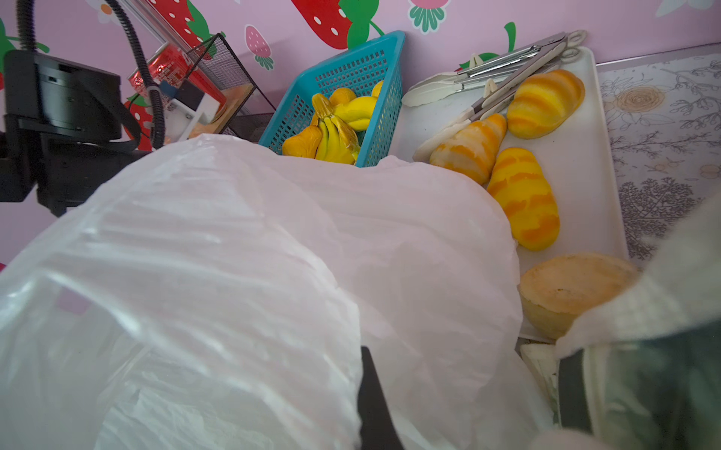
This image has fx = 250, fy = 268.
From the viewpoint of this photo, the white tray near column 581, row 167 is 27.9 cm away.
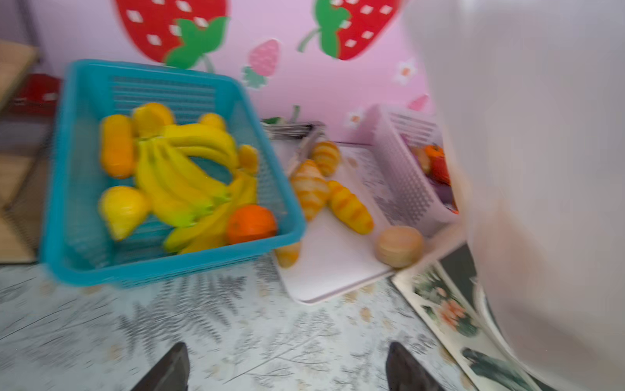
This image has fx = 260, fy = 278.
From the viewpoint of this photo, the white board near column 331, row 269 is 43.4 cm away.
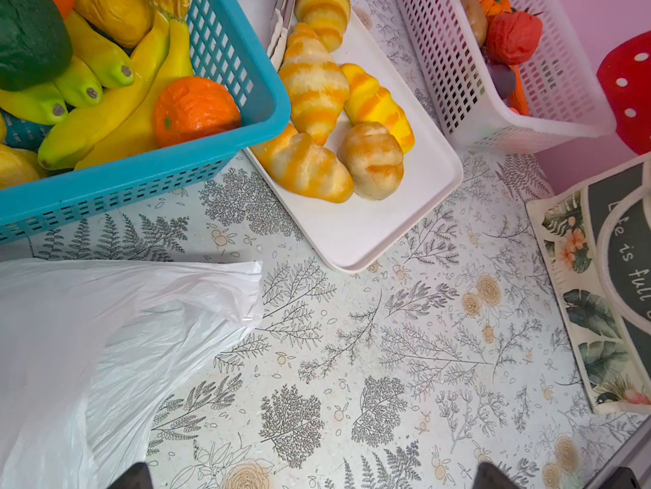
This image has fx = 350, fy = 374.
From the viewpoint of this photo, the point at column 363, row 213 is 41.2 cm away.
